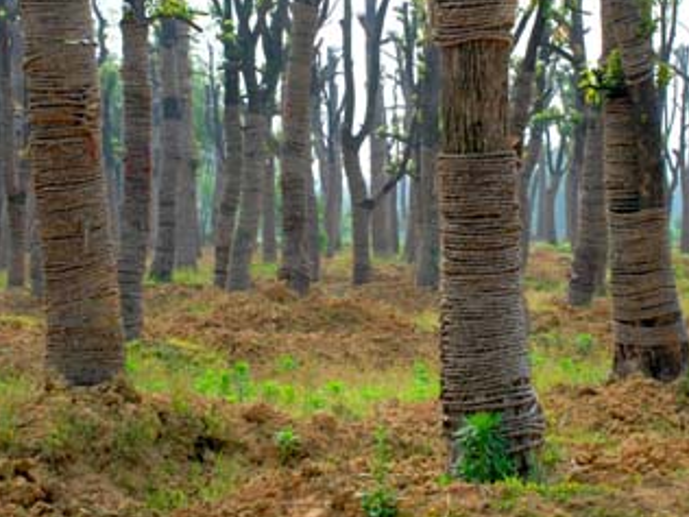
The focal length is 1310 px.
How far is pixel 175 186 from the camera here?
22468 millimetres

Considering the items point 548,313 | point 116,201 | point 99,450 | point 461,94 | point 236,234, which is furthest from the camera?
point 116,201

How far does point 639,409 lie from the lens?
29.6 ft

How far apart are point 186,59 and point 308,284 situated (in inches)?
275

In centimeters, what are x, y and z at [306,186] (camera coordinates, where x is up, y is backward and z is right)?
(113, -2058, -60)

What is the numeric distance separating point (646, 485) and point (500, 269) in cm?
119

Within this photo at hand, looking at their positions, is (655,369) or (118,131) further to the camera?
(118,131)

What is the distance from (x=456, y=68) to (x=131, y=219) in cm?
835

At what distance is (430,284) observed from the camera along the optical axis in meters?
22.8

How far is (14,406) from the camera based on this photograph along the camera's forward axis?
8239mm

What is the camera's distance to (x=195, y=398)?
373 inches

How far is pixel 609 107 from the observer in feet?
32.2

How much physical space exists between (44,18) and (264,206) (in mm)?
27928

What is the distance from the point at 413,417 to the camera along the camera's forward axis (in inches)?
378

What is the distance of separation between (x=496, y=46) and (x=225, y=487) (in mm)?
3063

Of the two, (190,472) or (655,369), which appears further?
(655,369)

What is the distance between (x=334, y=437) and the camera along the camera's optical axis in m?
8.50

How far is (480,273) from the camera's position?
242 inches

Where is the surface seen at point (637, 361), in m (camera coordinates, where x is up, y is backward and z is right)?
(-0.76, -9.90, 2.20)

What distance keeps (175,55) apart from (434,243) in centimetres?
648

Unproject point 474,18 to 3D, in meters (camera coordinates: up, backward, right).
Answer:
(1.12, -6.04, 0.61)

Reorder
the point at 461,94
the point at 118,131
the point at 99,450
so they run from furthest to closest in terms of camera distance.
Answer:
the point at 118,131, the point at 99,450, the point at 461,94

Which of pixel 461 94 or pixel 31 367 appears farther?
pixel 31 367
